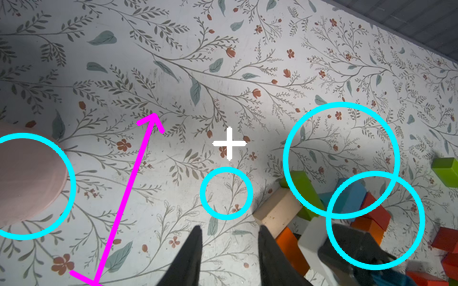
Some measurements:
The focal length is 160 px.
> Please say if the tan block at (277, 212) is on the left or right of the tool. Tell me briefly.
The tan block at (277, 212)? right.
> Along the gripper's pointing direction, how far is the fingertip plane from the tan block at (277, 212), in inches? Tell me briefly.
The tan block at (277, 212) is 3.3 inches ahead.
